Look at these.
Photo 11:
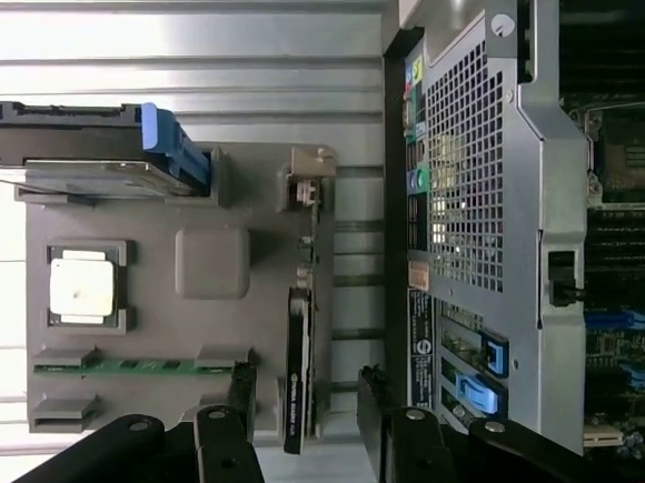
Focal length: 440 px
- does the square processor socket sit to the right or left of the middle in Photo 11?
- Left.
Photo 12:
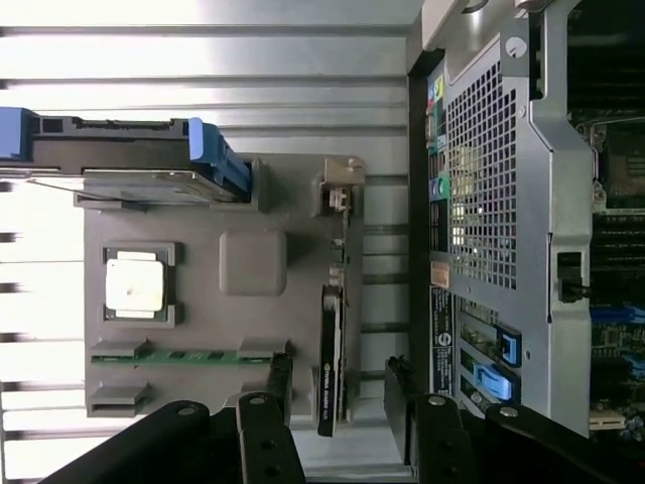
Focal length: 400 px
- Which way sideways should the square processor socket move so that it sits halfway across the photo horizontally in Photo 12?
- Right.
